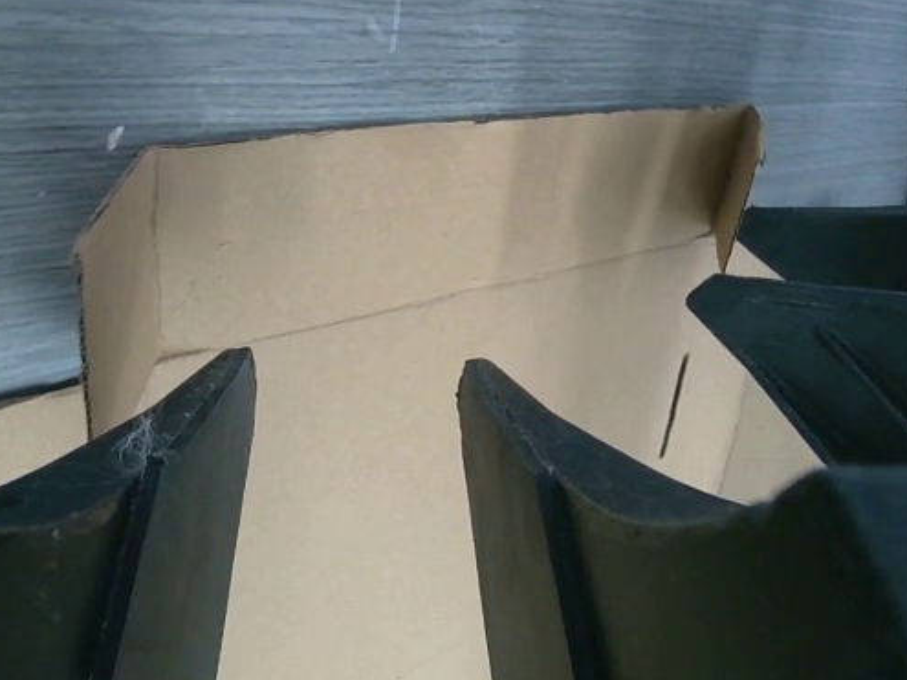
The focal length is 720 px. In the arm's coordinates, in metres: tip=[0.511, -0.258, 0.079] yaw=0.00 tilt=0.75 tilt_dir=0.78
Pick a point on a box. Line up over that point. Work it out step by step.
Box: pixel (372, 259)
Spot straight below the gripper: (231, 271)
Error right in the image ≈ 0.045 m
Error up in the image ≈ -0.005 m
Image right, in the arm's axes = (cos(yaw), sin(yaw)) = (cos(0.00), sin(0.00)) = (1.000, 0.000)
Image up, in the arm's axes = (-sin(yaw), cos(yaw)) = (0.000, 1.000)
Move = error right × image right + error up × image up = 0.045 × (1.000, 0.000) + (-0.005) × (0.000, 1.000) = (0.045, -0.005) m
New position = tip + move = (0.511, -0.258) + (0.045, -0.005) = (0.556, -0.263) m
Distance to move = √(0.045² + (-0.005)²) = 0.045 m
Lined up to begin with (within 0.02 m)? 0.045 ≥ 0.02, so no
